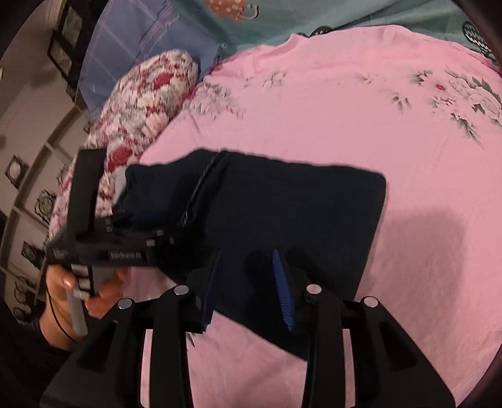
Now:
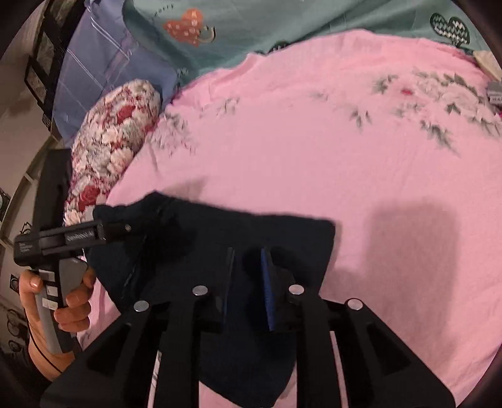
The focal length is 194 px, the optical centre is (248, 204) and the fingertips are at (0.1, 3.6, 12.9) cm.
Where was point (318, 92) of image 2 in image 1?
[363, 76]
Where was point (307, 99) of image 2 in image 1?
[352, 80]
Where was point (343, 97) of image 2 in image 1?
[385, 83]
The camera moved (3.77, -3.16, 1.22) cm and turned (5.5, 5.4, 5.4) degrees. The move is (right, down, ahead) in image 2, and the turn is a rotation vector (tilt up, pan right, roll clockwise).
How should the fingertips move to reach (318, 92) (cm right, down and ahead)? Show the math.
Match in image 1: (363, 76)
Lens distortion: too large to triangulate
Estimated depth ≈ 24.9 cm
Right of the camera ≈ 10.9 cm
Down from the camera ≈ -17.3 cm
From the fingertips = (right, down, depth) − fingertips = (10.9, -17.3, 24.9) − (0.1, 3.6, 12.9) = (10.8, -20.9, 12.0) cm
If I closed now, would that point be between the fingertips? no
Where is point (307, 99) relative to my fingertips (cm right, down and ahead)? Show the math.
Match in image 1: (352, 80)
Lens distortion: too large to triangulate
Estimated depth ≈ 25.3 cm
Right of the camera ≈ 8.9 cm
Down from the camera ≈ -16.0 cm
From the fingertips = (right, down, depth) − fingertips = (8.9, -16.0, 25.3) − (0.1, 3.6, 12.9) = (8.8, -19.6, 12.4) cm
If I closed now, would that point be between the fingertips? no
